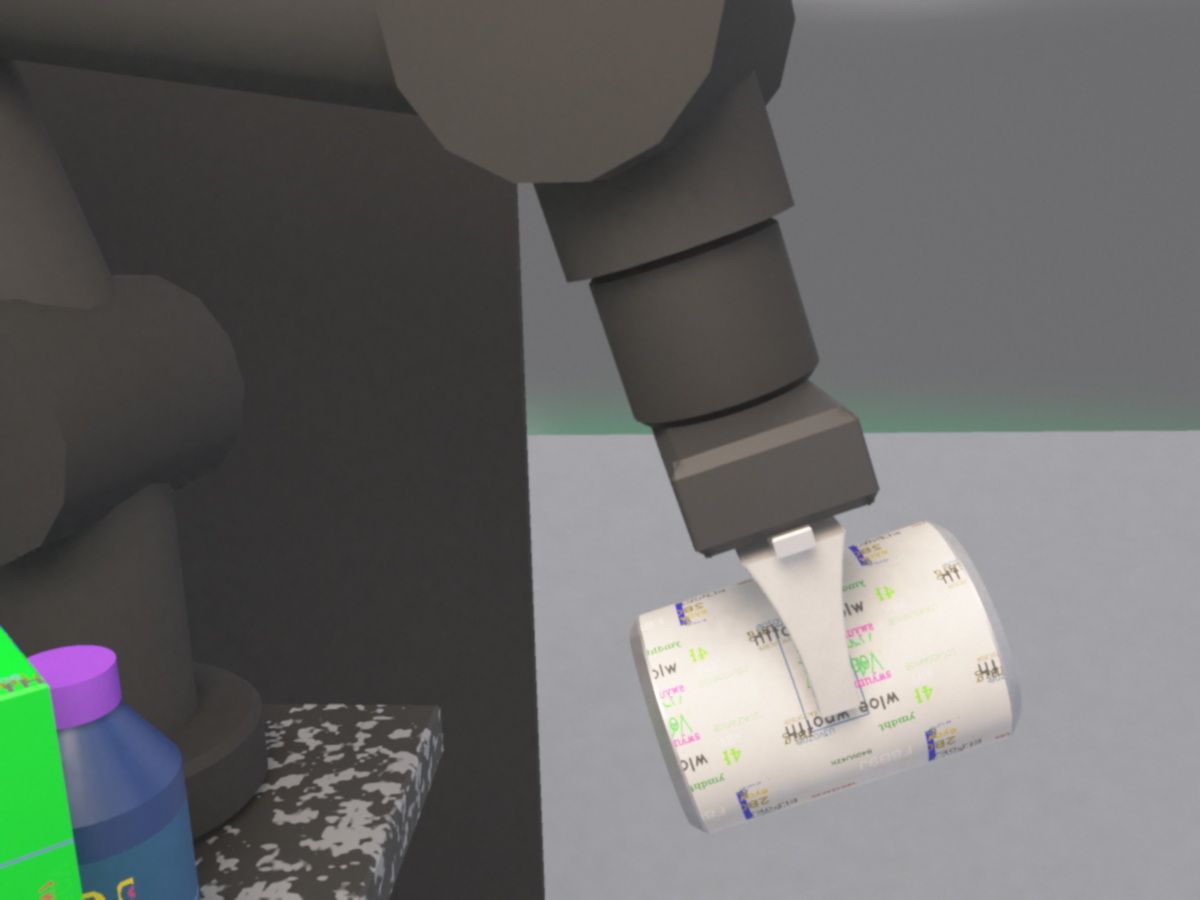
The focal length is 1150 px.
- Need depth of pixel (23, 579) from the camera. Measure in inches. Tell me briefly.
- The depth is 17.1 inches.
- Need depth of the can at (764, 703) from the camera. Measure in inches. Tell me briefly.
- The depth is 13.7 inches.
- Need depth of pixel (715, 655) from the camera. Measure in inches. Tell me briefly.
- The depth is 14.0 inches.
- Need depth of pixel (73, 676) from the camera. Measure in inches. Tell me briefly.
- The depth is 13.3 inches.
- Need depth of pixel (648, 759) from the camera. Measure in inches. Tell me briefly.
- The depth is 92.2 inches.
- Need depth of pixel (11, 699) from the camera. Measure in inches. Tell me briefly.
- The depth is 9.6 inches.
